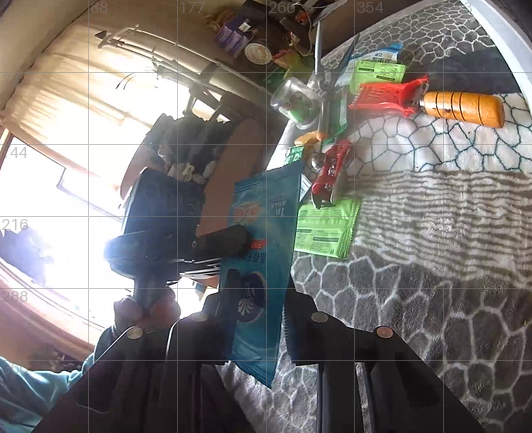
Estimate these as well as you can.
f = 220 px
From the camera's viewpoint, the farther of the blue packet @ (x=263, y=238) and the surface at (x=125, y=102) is the surface at (x=125, y=102).
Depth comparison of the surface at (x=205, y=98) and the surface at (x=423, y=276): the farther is the surface at (x=205, y=98).
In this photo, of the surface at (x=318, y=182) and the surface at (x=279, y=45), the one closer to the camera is the surface at (x=318, y=182).
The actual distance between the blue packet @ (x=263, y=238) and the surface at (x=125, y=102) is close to 180.9 centimetres.
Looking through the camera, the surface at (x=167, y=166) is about 111.9 centimetres away.
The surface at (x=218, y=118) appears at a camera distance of 110.0 centimetres.
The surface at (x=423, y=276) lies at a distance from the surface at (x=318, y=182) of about 16.4 centimetres.
